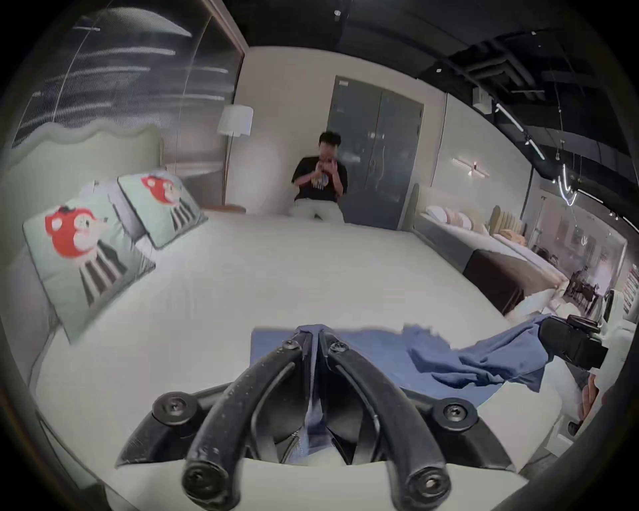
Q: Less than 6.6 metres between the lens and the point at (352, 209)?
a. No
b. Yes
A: b.
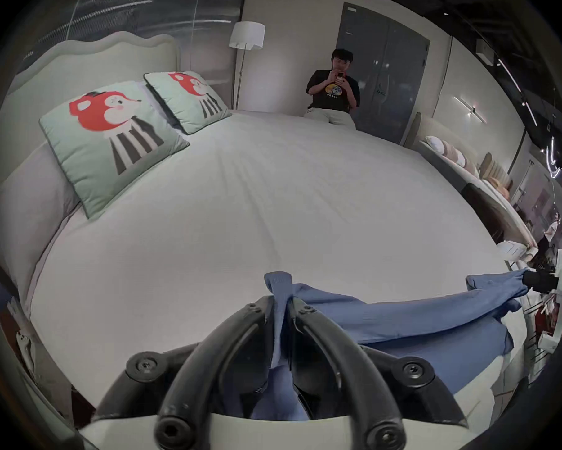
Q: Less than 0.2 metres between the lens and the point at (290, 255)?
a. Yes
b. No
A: b.
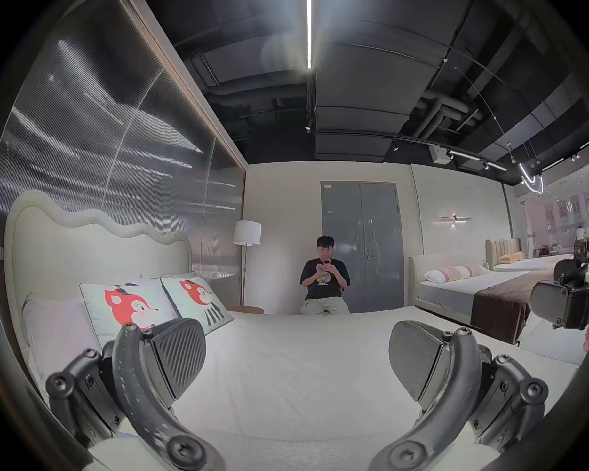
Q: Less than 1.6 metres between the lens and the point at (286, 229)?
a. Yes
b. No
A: b.
